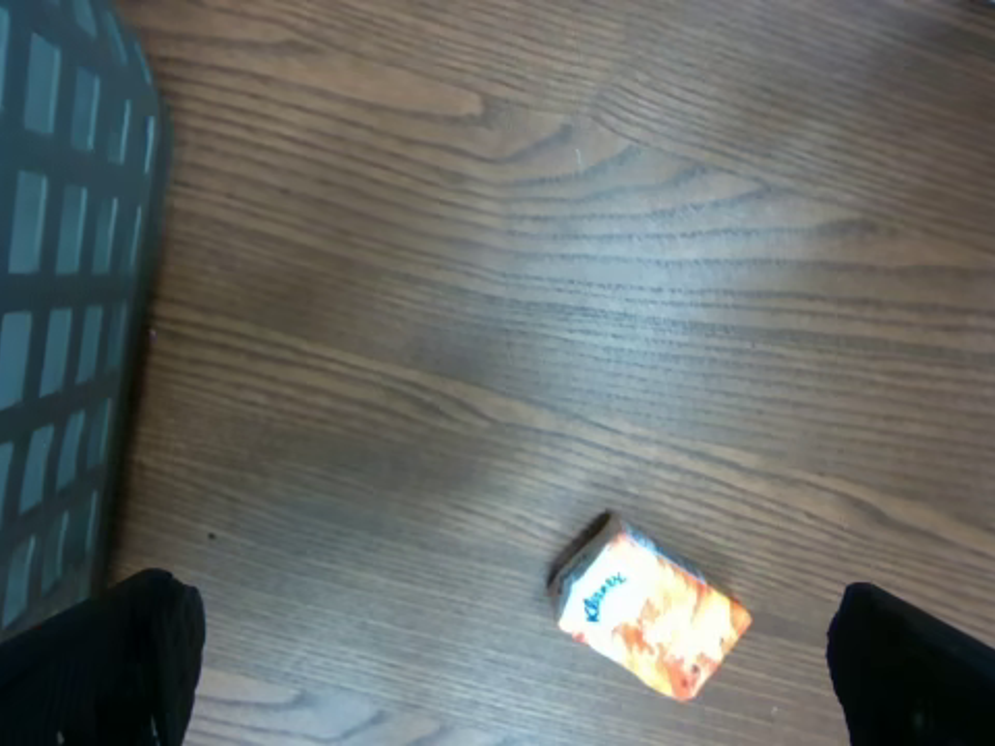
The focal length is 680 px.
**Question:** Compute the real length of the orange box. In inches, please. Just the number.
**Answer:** 3.2

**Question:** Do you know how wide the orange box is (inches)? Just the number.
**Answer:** 2.1

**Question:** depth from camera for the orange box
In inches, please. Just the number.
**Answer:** 11.6

